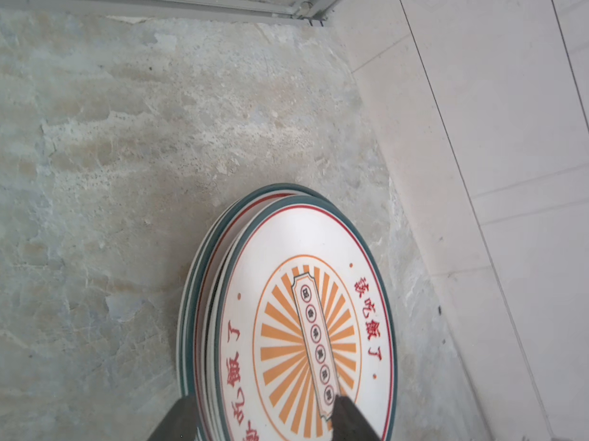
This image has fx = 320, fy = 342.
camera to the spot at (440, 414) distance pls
About 40.6 centimeters.
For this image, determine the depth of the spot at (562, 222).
About 41.6 centimeters.
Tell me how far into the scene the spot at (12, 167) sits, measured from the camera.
About 13.2 centimeters.
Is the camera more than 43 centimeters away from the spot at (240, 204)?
No.
